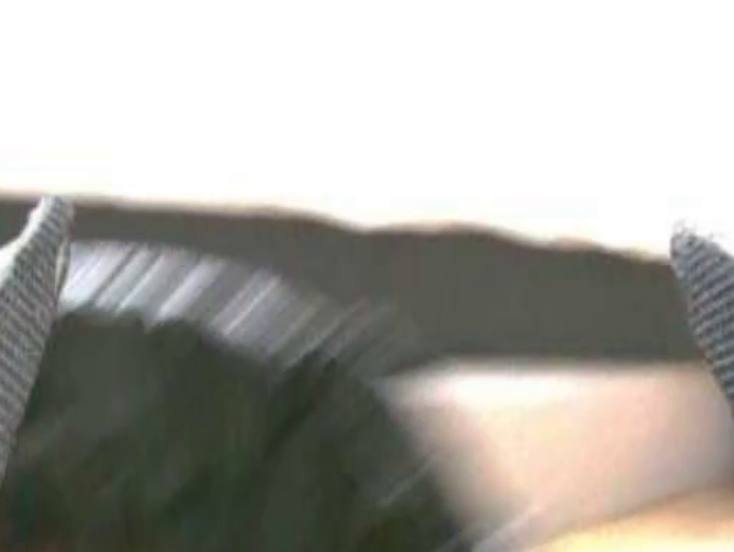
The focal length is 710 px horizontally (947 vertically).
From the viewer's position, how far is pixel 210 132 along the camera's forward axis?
1.937ft

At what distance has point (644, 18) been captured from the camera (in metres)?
0.743

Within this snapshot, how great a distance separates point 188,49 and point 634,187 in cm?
49.6

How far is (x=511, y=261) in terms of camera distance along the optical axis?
77.9 cm

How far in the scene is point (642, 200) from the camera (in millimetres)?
799

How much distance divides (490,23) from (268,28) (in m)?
0.214

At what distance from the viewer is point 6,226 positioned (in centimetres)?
57.1

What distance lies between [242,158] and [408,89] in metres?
0.158

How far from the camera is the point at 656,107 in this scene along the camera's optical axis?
2.573ft

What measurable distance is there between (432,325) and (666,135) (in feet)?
1.010

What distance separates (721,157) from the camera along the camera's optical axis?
83.8 centimetres

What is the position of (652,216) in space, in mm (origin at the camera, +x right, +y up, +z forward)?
(315, 50, 809)

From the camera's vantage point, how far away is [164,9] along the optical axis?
21.95 inches

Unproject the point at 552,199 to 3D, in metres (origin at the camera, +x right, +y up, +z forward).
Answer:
(0.190, 0.060, 0.749)

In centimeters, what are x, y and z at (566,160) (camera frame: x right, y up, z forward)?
(20.4, 9.0, 74.6)

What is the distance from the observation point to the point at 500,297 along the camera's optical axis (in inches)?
30.80

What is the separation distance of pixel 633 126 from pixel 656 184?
0.063m
